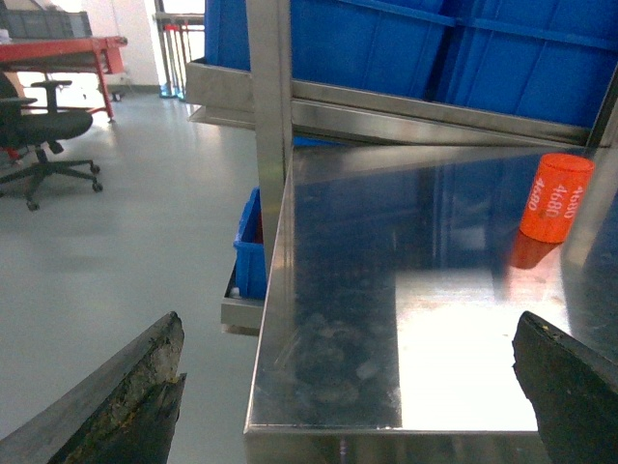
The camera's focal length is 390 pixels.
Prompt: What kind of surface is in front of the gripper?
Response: A shiny, reflective metal tabletop

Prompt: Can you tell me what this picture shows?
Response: Two dark gripper fingers reach over a shiny table with an orange-red cylinder on it, with blue bins behind and an office chair off to the left.

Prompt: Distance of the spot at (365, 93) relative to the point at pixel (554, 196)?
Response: That's roughly 17 inches.

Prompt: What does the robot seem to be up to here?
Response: It may be about to reach for the orange-red cylinder, as its gripper is open and empty.

